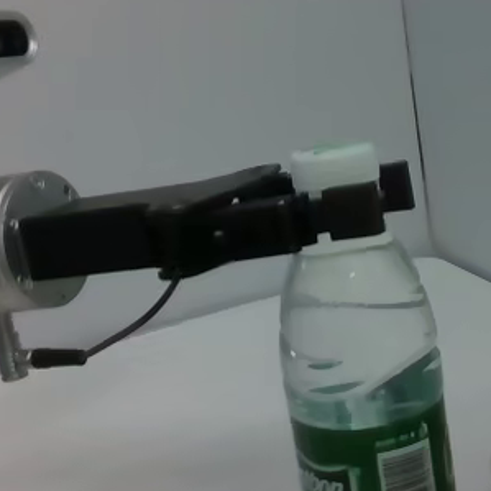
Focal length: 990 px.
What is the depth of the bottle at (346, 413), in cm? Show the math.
True size ~ 5.9 cm
Edges: (292, 420), (442, 401)
Size in pixels = sqrt((442 - 292)**2 + (420 - 401)**2) = 151 px
Distance from the camera = focal length * true size / size in pixels = 990 * 5.9 / 151 = 38.7 cm
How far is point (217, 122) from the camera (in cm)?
80.8
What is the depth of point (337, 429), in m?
0.376
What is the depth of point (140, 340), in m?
0.802
